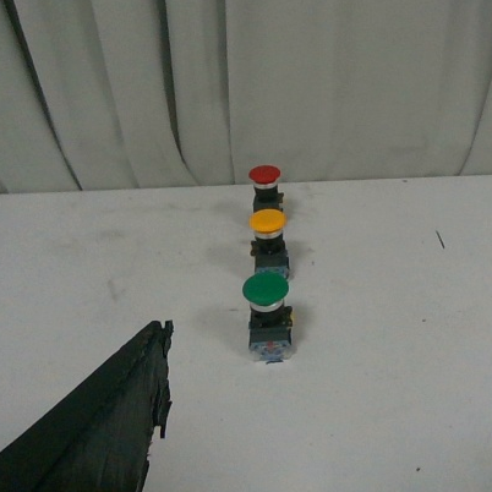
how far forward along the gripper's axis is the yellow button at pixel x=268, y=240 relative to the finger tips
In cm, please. 33.9 centimetres
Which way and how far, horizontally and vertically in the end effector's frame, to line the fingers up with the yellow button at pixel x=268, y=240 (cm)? left by 5.0 centimetres, then down by 20.1 centimetres
